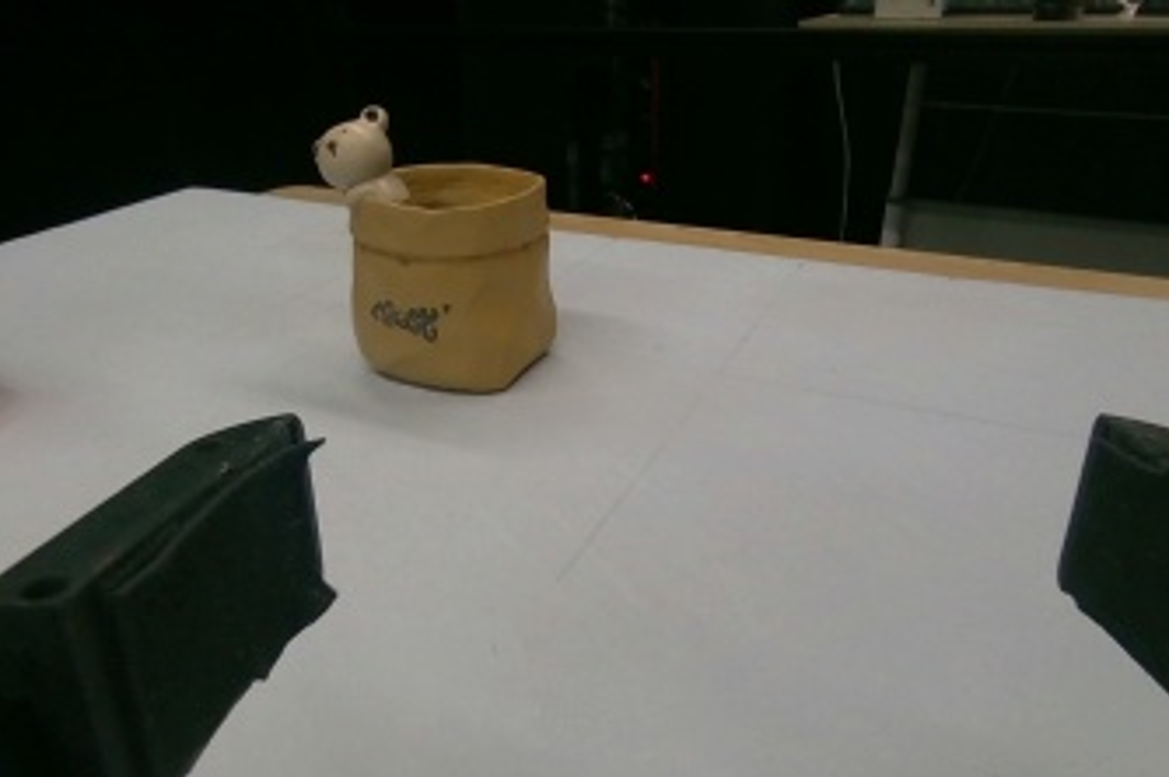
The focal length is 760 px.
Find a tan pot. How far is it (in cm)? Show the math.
Location: (453, 274)
Edges: (355, 280), (547, 280)
Size in pixels = 547 − 355 = 192 px
Real size ≈ 7.6 cm
Depth = focal length × real size / size in pixels = 760 × 7.6 / 192 = 30.1 cm
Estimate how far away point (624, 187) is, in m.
2.053
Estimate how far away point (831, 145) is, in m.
1.640
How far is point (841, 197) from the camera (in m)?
1.670
